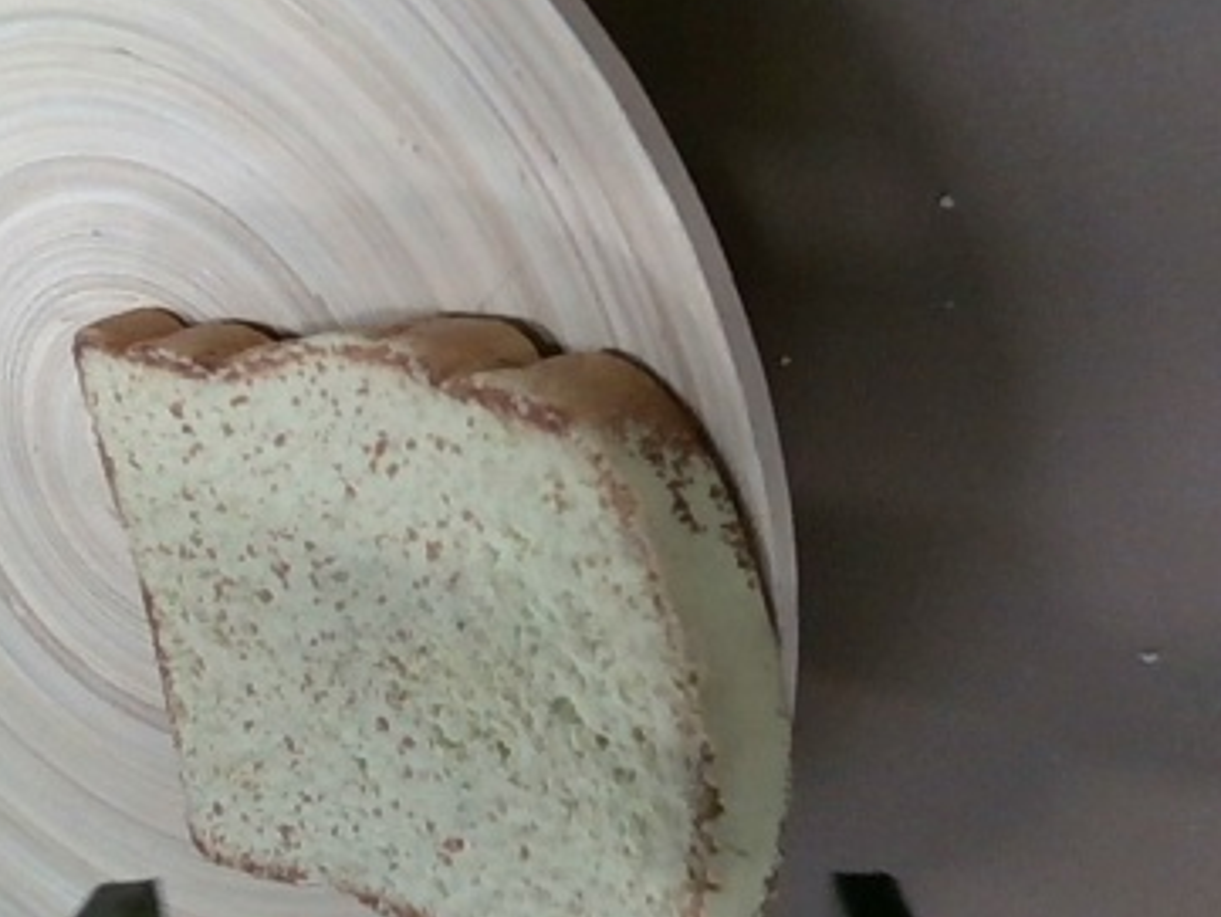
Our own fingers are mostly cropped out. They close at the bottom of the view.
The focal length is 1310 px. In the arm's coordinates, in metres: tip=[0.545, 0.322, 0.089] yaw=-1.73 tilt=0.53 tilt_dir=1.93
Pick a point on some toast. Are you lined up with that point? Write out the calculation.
Toast: at (454, 651)
Where the gripper would land: (616, 765)
Error right in the image ≈ -0.032 m
Error up in the image ≈ 0.007 m
Image right, in the arm's axes = (cos(yaw), sin(yaw)) = (cos(-1.73), sin(-1.73)) = (-0.159, -0.987)
Image up, in the arm's axes = (-sin(yaw), cos(yaw)) = (0.987, -0.159)
Move = error right × image right + error up × image up = -0.032 × (-0.159, -0.987) + 0.007 × (0.987, -0.159) = (0.012, 0.030) m
Target = tip + move = (0.545, 0.322) + (0.012, 0.030) = (0.557, 0.352) m
Length of the move = √(0.012² + 0.030²) = 0.032 m
Lined up (within 0.02 m)? 0.032 ≥ 0.02, so no
